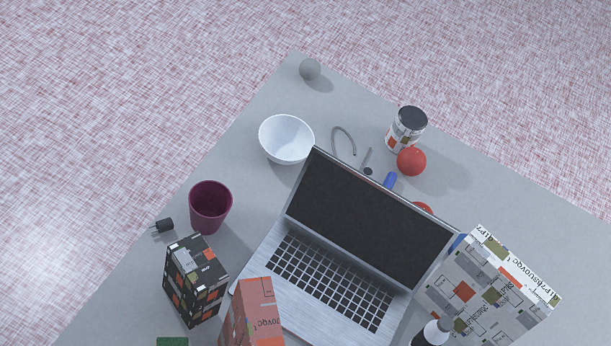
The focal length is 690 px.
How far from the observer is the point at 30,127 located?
2.219 m

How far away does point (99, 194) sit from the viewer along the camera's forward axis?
2.142m

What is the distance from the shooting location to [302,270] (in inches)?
56.94

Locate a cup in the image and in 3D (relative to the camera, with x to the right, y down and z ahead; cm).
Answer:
[209,205], at (-20.5, 6.8, 147.1)

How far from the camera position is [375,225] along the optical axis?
4.656 feet

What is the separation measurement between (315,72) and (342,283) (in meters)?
0.558

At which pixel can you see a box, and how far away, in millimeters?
(194, 280), 1205 millimeters

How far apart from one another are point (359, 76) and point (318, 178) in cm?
132.9

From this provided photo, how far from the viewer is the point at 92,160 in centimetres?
220.4

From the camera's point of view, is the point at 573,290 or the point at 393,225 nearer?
the point at 393,225

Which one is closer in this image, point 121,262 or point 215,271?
point 215,271

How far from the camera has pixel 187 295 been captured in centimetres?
124.8

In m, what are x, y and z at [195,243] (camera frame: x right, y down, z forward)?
(-0.198, 0.127, 1.245)

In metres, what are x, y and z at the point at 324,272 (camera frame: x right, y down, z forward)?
(0.040, 0.211, 1.456)

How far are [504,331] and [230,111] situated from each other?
1.388 metres

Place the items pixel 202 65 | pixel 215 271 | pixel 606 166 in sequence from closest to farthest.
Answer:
pixel 215 271 < pixel 202 65 < pixel 606 166

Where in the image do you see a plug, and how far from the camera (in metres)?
[163,225], 1.417 metres

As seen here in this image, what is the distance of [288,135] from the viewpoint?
163.7cm

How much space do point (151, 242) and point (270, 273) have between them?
9.94 inches

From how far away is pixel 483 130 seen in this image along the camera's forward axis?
2665 millimetres
